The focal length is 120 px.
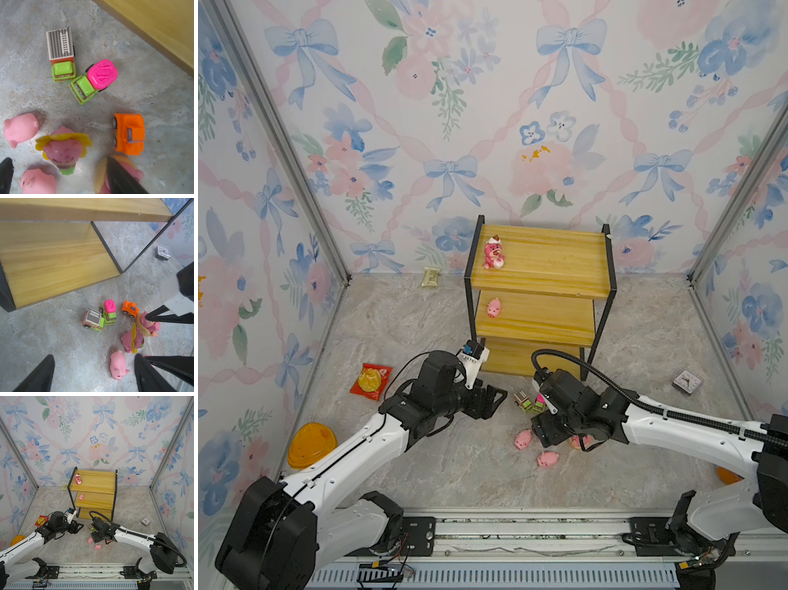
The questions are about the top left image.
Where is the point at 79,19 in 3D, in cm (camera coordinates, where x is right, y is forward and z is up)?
(-2.3, 16.0, 9.4)

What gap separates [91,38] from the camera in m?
0.163

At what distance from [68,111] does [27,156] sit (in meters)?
0.082

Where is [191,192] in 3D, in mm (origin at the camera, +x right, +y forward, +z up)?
(106, 192, -106)

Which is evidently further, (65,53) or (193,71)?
(193,71)

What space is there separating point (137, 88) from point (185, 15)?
89 mm

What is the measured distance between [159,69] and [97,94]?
8.1 cm

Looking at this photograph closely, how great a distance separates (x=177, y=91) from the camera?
186 millimetres

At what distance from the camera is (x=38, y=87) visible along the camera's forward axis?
151 millimetres

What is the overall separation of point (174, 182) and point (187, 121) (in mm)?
71

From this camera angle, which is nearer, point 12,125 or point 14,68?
point 12,125

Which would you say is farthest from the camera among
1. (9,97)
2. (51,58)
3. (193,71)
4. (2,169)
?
(193,71)

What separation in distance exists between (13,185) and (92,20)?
233 mm

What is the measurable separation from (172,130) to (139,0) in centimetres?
15.0

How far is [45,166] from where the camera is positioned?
0.155 meters

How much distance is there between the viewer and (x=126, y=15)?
161mm

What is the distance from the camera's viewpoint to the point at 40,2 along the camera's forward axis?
149 mm

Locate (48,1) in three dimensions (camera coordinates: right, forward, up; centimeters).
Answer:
(-6.4, 15.1, 12.0)

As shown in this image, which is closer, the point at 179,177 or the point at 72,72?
the point at 72,72

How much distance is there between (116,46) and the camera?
170mm

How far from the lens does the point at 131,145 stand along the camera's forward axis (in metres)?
0.150

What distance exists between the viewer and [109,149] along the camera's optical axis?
0.171 m

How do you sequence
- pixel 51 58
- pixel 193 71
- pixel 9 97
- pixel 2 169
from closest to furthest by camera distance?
pixel 2 169 → pixel 51 58 → pixel 9 97 → pixel 193 71
